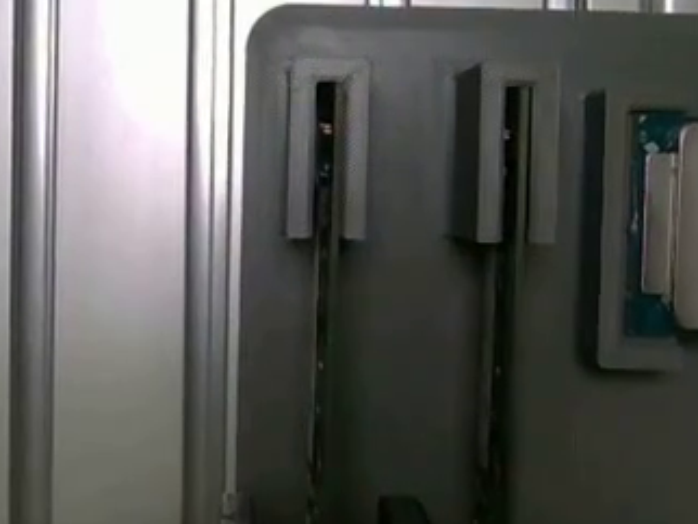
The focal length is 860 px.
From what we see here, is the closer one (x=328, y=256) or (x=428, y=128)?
(x=328, y=256)

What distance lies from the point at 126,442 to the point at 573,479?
0.324ft

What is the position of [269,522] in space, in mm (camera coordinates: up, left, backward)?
(-57, 18, -189)

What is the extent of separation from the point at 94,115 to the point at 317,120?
56 millimetres

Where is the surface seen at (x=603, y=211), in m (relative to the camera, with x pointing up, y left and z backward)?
(0.011, -0.051, -0.180)

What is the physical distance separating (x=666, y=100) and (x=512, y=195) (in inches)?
1.70

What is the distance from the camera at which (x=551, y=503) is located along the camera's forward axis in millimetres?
194

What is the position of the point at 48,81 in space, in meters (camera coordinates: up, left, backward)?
(0.041, 0.068, -0.186)

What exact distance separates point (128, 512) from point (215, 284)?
0.183 ft

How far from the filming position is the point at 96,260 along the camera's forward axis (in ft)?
0.621

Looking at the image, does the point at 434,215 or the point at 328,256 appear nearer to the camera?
the point at 328,256

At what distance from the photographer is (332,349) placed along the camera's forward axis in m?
0.186

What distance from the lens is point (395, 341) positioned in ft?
0.618

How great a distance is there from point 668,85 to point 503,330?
65 mm

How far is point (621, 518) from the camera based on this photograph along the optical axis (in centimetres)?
19.6

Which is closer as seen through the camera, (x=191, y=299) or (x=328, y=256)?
(x=328, y=256)

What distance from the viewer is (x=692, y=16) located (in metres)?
0.190

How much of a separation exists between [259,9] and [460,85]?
4.8cm

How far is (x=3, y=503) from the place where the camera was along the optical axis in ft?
0.628

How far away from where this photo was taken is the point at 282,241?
0.186 metres

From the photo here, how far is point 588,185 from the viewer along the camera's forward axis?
0.612 ft
